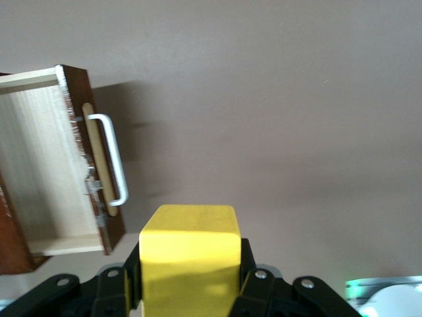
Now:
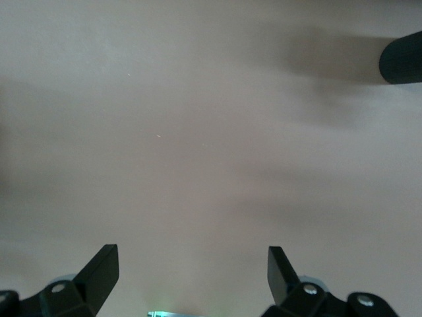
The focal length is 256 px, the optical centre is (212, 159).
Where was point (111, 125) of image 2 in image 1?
[272, 83]
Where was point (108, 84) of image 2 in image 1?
[260, 40]
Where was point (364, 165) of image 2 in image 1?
out of view
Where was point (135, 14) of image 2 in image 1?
out of view
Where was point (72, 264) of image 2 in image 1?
[258, 244]
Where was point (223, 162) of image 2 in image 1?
[408, 83]
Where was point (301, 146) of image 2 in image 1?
out of view
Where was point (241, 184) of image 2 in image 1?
out of view
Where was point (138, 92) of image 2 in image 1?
[294, 37]
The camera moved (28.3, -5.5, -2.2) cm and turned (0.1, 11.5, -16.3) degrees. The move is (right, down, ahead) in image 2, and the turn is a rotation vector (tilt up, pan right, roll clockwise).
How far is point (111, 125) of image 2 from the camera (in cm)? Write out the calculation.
Match in image 1: (272, 83)
Lens distortion: small
Without the rotation = (272, 83) rotated by (-0.1, -11.5, 16.3) degrees = (238, 98)
Shift in x = 238 - 111 = 127 px
Pixels from centre = 238 - 212 = 26 px
Depth = (focal length * move right - pixels from centre * move ahead) / shift = (256 * 28.3 - 26 * (-2.2)) / 127 = (7244.8 - (-57.2)) / 127 = 7302 / 127 = 57.5 cm
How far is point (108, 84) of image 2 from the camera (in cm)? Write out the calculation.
Match in image 1: (260, 40)
Lens distortion: small
Without the rotation = (260, 40) rotated by (-0.1, -11.5, 16.3) degrees = (239, 55)
Shift in x = 239 - 108 = 131 px
Pixels from centre = 239 - 212 = 27 px
Depth = (focal length * move right - pixels from centre * move ahead) / shift = (256 * 28.3 - 27 * (-2.2)) / 131 = (7244.8 - (-59.4)) / 131 = 7304.2 / 131 = 55.8 cm
